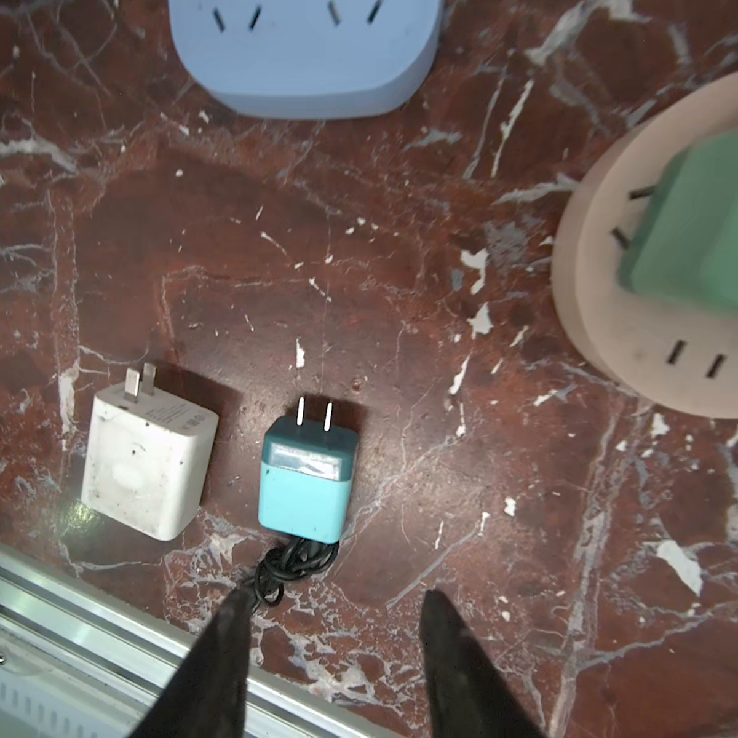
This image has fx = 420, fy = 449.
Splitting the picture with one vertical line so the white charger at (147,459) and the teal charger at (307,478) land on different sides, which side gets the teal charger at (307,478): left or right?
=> Right
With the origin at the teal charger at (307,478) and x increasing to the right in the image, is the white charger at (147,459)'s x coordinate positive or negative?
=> Negative
